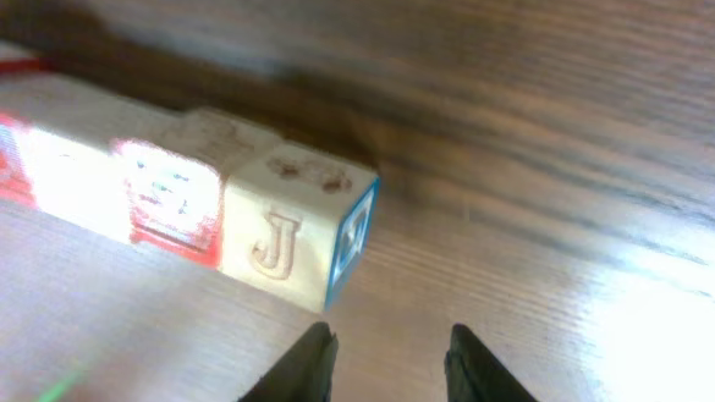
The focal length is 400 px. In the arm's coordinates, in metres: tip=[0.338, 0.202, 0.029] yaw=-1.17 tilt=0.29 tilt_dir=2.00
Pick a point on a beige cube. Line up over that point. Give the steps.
Beige cube: pixel (300, 193)
Going straight down, the gripper lands at: (418, 266)
Gap right in the image ≈ -0.024 m
Gap up in the image ≈ 0.033 m
Image right, in the arm's axes = (cos(yaw), sin(yaw)) = (cos(-1.17), sin(-1.17)) = (0.390, -0.921)
Image up, in the arm's axes = (-sin(yaw), cos(yaw)) = (0.921, 0.390)
Move = gap right × image right + gap up × image up = -0.024 × (0.390, -0.921) + 0.033 × (0.921, 0.390) = (0.021, 0.035) m
Goal = tip + move = (0.338, 0.202) + (0.021, 0.035) = (0.359, 0.237) m
Distance to move = √(0.021² + 0.035²) = 0.041 m
Already lined up (within 0.02 m)? 0.041 ≥ 0.02, so no
